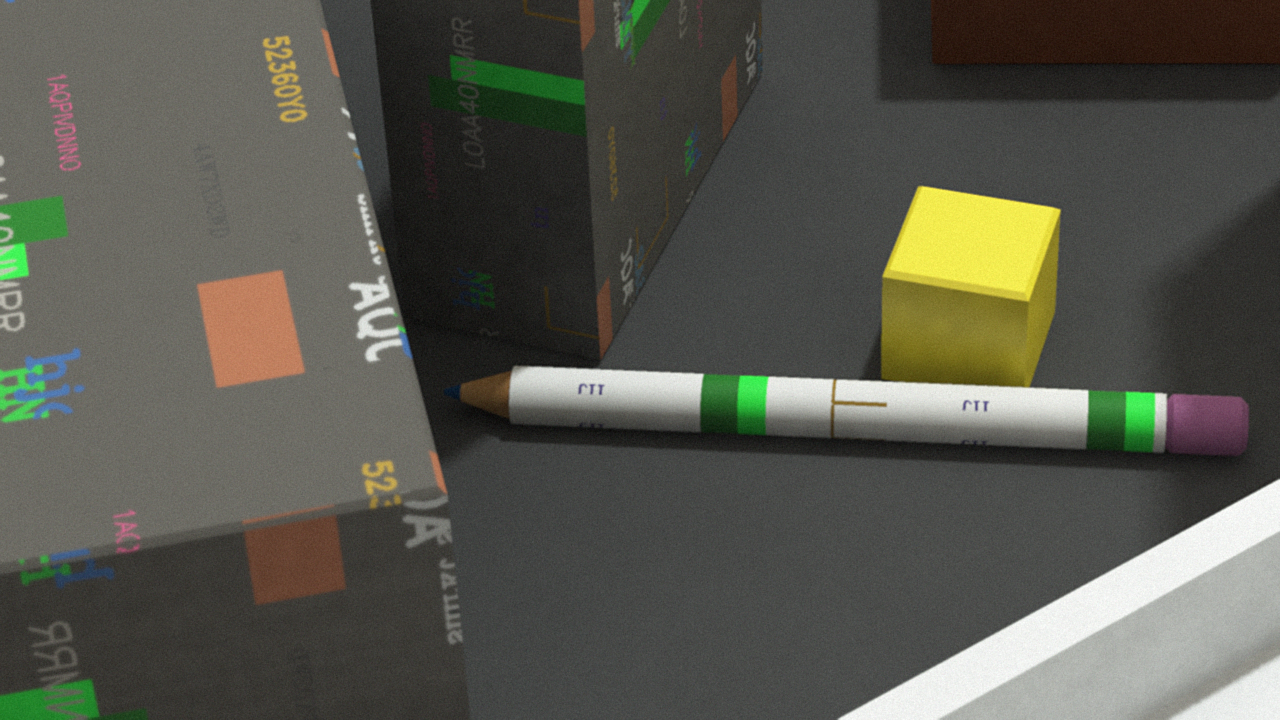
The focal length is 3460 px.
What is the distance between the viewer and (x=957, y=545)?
46.7 centimetres

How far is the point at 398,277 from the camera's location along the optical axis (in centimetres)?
51.4

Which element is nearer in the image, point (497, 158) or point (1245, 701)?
point (1245, 701)

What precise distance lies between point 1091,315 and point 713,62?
6.9cm

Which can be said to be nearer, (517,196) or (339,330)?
(339,330)

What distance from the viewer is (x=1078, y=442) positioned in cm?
47.6

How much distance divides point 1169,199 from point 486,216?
107 millimetres

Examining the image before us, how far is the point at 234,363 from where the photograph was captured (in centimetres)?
39.3

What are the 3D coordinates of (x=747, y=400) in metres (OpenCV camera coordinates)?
(0.015, 0.006, 0.480)

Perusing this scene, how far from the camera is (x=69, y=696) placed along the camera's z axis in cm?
38.4

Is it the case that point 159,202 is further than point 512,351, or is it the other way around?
point 512,351

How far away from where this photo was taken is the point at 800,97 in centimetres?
54.3

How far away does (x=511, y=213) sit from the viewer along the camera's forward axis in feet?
1.590

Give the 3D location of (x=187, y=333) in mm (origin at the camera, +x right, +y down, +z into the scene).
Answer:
(-52, -3, 397)

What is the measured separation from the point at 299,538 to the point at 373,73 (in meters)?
0.188

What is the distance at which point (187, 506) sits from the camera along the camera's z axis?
37.6 centimetres

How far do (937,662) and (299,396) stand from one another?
4.15 inches

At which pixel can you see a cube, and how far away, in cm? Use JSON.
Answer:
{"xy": [969, 291], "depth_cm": 47.6}
